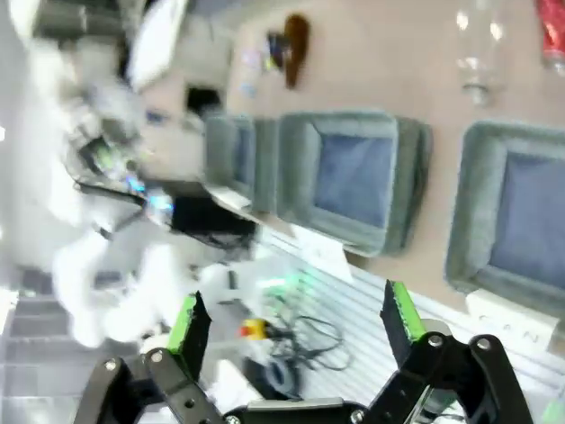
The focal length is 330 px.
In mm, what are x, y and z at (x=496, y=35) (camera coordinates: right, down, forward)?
(331, -276, 376)

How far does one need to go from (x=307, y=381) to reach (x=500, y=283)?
70.3 cm

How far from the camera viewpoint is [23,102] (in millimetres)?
3357

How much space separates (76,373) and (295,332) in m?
3.46

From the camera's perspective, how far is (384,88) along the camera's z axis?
0.56m

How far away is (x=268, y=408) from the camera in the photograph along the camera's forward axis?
0.08m

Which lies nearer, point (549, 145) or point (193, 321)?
point (193, 321)

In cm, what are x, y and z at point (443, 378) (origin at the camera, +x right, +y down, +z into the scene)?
(5.2, 5.4, 8.7)

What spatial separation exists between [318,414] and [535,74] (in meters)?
0.50

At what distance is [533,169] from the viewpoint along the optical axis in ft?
1.12

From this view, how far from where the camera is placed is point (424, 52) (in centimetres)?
48.6

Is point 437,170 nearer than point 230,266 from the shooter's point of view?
Yes

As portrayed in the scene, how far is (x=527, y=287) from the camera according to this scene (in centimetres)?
34.3

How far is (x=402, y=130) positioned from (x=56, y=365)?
4.17 metres

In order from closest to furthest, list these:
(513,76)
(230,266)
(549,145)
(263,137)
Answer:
(549,145), (513,76), (263,137), (230,266)

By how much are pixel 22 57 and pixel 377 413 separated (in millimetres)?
5267

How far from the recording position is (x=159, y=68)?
1.84 meters

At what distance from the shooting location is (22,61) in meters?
3.14

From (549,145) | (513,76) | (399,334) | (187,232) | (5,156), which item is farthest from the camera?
(5,156)

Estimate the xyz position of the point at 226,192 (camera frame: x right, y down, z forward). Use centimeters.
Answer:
(-15.2, -5.4, 87.8)

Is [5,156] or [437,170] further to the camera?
[5,156]

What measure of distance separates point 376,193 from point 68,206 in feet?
2.40

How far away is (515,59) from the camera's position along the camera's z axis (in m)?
0.35
